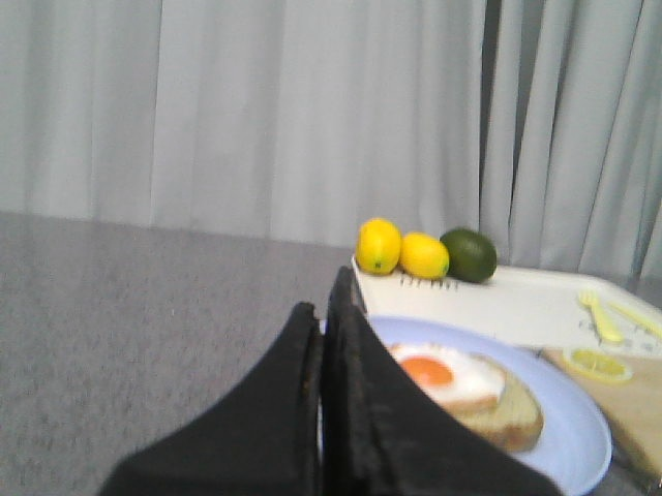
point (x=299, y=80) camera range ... 29.4 in
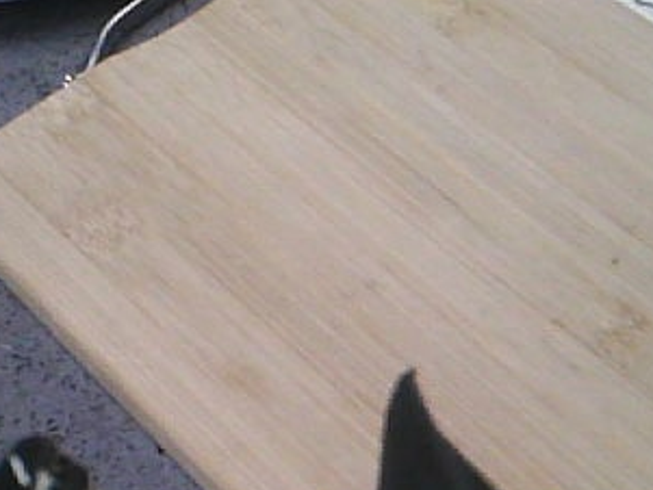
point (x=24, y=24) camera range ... 15.4 in
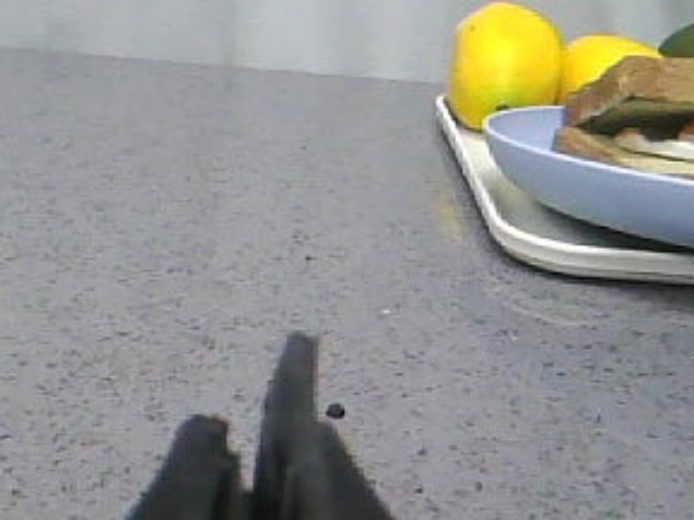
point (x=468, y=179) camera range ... 22.0 in
